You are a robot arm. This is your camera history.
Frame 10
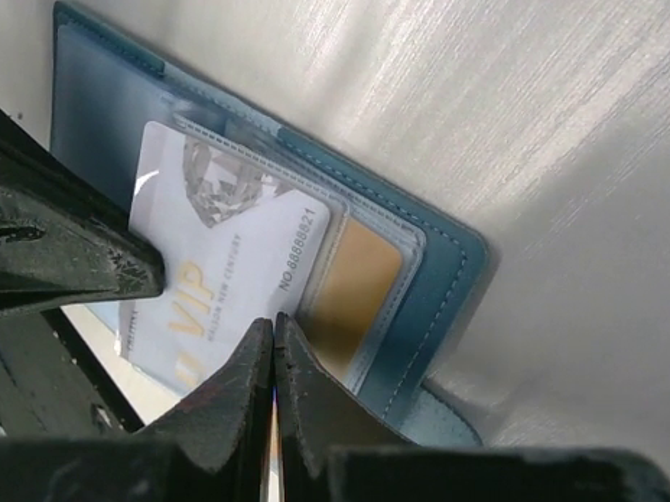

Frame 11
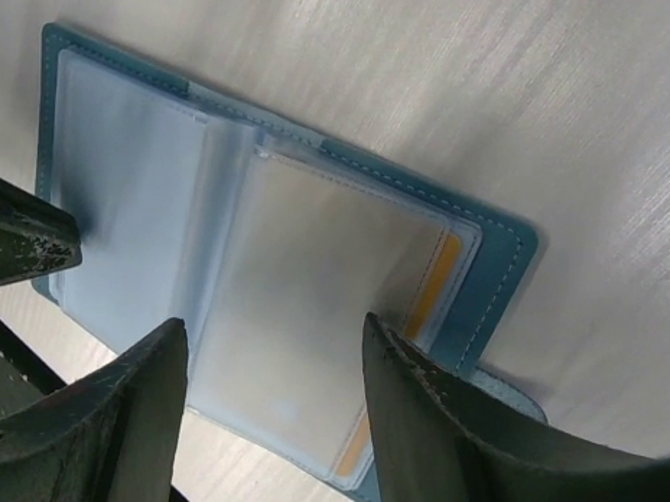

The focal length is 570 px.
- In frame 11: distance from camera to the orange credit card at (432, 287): 146 millimeters
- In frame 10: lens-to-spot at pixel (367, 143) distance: 126 millimeters
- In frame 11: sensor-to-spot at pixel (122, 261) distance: 183 millimeters
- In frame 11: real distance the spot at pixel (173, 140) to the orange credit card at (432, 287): 84 millimeters
